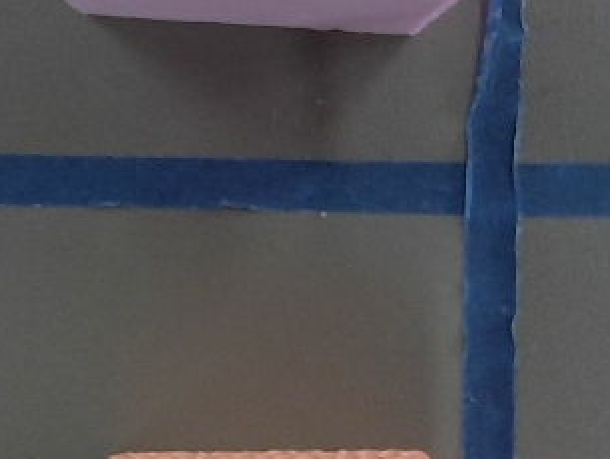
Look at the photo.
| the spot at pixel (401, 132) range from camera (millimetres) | 175 |
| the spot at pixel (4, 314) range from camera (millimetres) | 175 |
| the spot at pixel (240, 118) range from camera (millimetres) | 173 |
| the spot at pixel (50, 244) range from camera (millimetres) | 174 |
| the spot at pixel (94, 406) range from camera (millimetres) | 177 |
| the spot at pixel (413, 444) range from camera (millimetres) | 180 |
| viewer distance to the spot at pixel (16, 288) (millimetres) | 174 |
